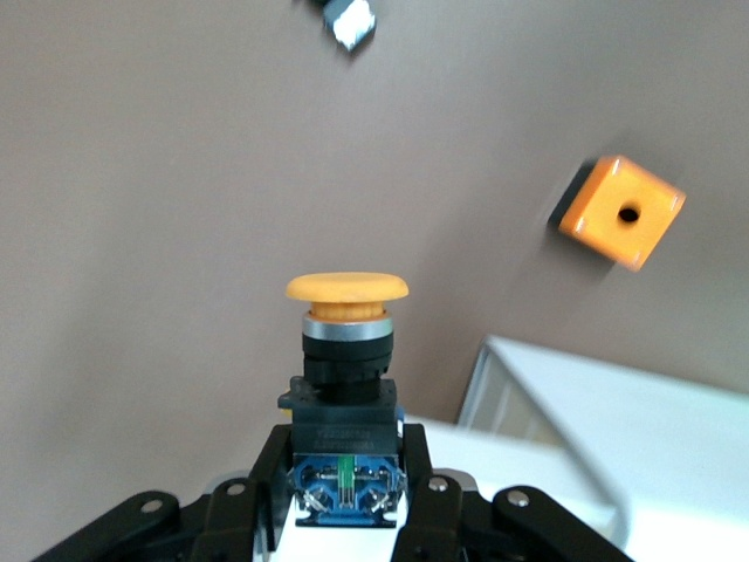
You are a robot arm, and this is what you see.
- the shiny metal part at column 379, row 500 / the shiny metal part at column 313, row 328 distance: 5.8 cm
